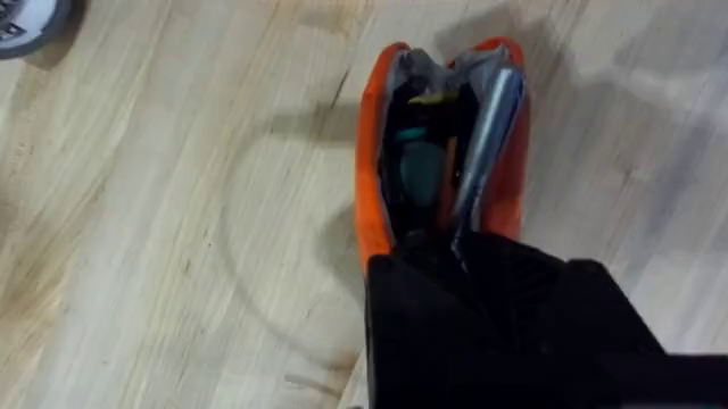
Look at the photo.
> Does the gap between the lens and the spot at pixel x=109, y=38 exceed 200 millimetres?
Yep.
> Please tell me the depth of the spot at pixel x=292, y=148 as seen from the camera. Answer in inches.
11.9 inches.
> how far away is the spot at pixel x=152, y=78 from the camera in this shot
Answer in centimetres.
30.5 centimetres.
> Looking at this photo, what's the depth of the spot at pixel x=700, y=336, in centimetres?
29.3 centimetres.
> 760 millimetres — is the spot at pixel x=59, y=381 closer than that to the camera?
Yep.
